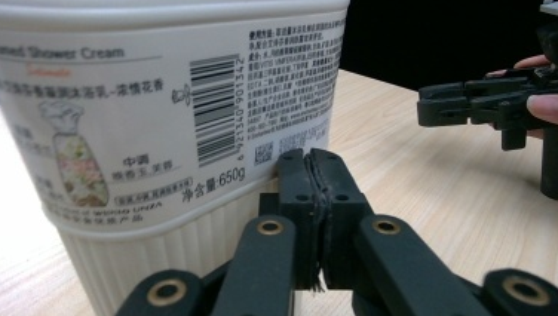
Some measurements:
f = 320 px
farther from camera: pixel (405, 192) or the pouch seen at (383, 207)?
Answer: Not in the image.
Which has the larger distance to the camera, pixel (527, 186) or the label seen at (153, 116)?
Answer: Pixel (527, 186).
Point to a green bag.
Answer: No green bag in this image.
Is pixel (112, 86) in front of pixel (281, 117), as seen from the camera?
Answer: Yes.
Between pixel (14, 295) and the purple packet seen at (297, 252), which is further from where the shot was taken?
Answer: No purple packet in view.
